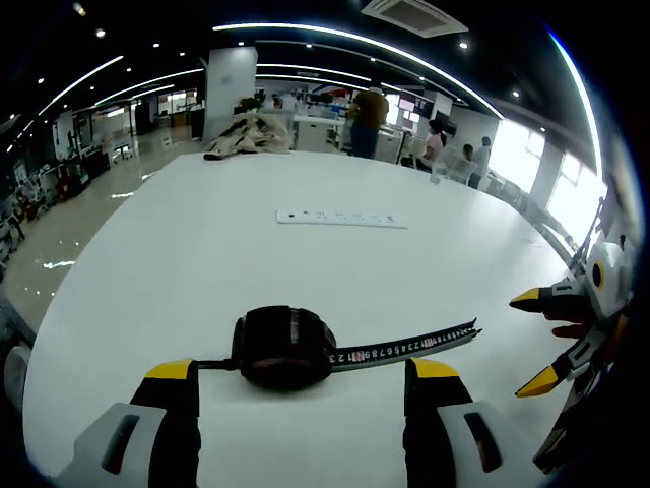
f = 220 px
<question>How far back from the lens is pixel (x=335, y=376)?</question>
<answer>0.201 m from the camera.</answer>
<question>Give me the depth of pixel (x=268, y=297).</question>
<answer>Around 0.271 m.</answer>
<question>Give me the depth of pixel (x=369, y=237).</question>
<answer>That's 0.407 m.</answer>
<question>Is distance camera to pixel (x=334, y=332) smaller than 0.31 m? Return a boolean.</question>
<answer>true</answer>
<question>How far back from the lens is pixel (x=300, y=181)?</question>
<answer>0.580 m.</answer>
